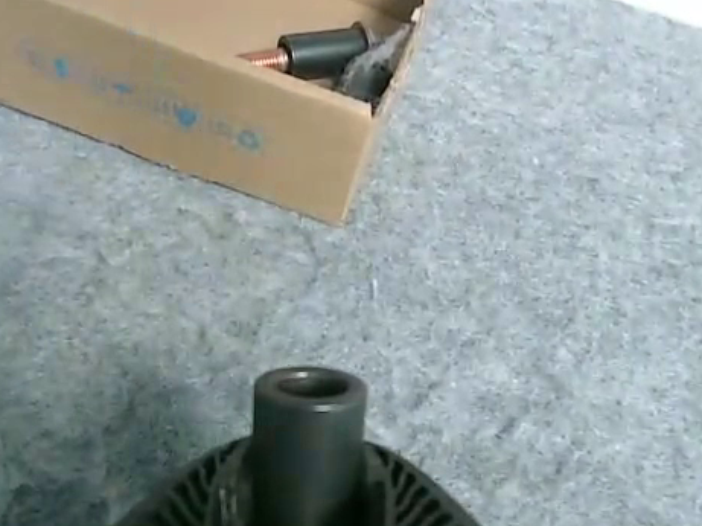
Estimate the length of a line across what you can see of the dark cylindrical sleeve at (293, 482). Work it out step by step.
Real span ~ 2.0 cm
Endpoints: (251, 482), (364, 484)
Span in the image = sqrt((364 - 251)**2 + (484 - 482)**2) = 113 px
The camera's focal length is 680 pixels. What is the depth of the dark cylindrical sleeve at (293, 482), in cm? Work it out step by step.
Distance from the camera = focal length * real span / span in the image = 680 * 2.0 / 113 = 12.0 cm
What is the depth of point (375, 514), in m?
0.115
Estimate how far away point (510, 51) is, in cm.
33.9
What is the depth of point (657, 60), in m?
0.360
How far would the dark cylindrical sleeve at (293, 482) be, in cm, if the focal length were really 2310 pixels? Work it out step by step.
Distance from the camera = focal length * real span / span in the image = 2310 * 2.0 / 113 = 40.9 cm
